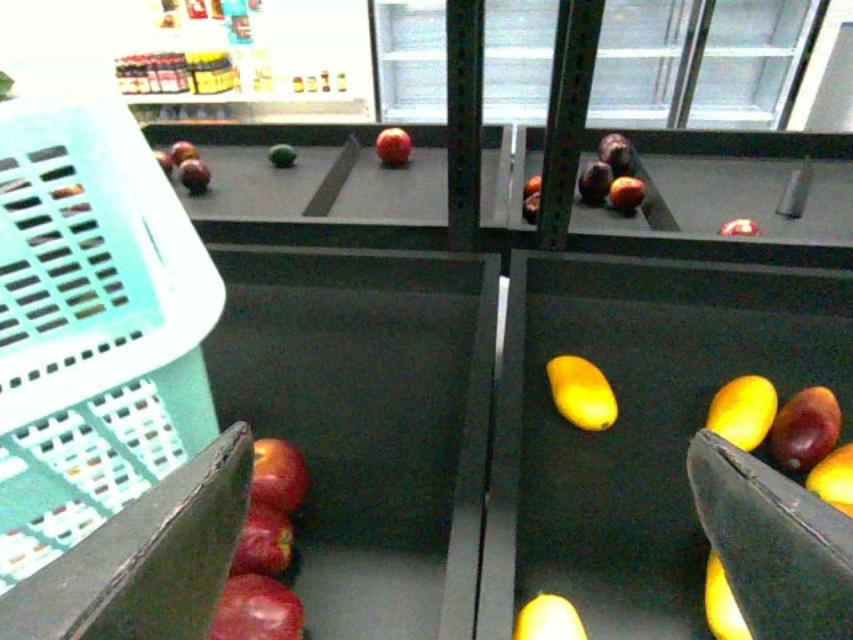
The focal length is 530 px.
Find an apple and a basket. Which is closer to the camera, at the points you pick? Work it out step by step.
Apple: at (393, 146), depth ~ 137.7 cm
Basket: at (80, 307), depth ~ 42.1 cm
Comparison: 42.1 < 137.7
Answer: basket
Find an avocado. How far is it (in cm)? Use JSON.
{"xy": [283, 156], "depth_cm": 141.9}
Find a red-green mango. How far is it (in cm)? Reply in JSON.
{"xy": [807, 427], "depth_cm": 56.2}
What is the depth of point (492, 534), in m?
0.438
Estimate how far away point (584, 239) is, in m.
0.893
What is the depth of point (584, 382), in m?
0.647
